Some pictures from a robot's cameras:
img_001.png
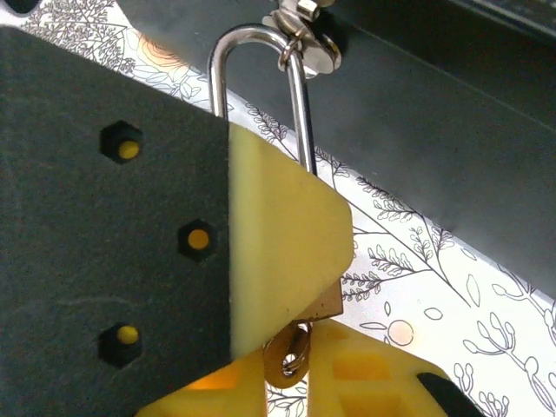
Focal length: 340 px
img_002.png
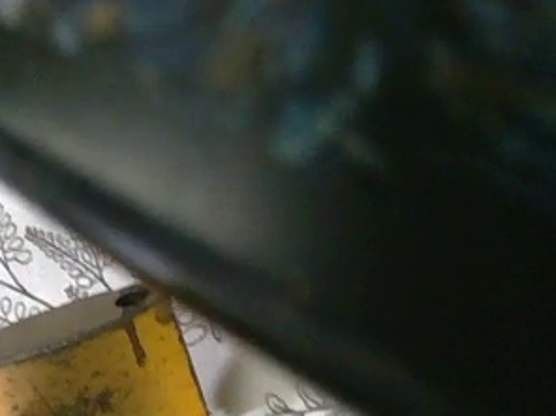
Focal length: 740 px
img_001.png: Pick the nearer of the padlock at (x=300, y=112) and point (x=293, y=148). the padlock at (x=300, y=112)
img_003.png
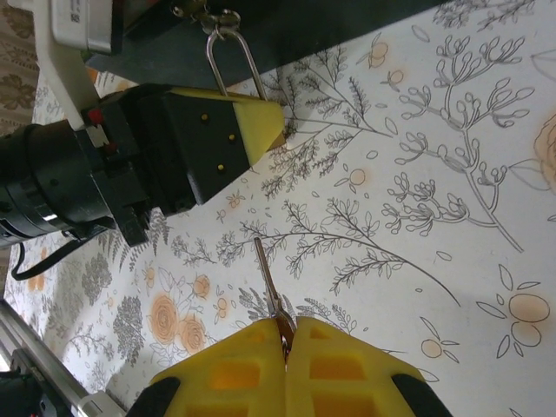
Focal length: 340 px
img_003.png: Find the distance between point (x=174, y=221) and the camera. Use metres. 0.287 metres
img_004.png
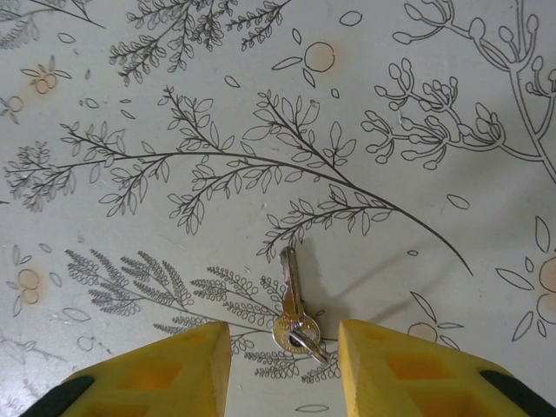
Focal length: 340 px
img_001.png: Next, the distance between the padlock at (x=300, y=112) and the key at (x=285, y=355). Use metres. 0.060 metres
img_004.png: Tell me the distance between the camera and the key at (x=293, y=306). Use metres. 0.108 metres
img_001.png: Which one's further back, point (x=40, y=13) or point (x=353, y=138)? point (x=40, y=13)
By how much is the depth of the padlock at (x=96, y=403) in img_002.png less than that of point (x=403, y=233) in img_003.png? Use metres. 0.073 metres
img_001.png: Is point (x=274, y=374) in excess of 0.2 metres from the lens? no
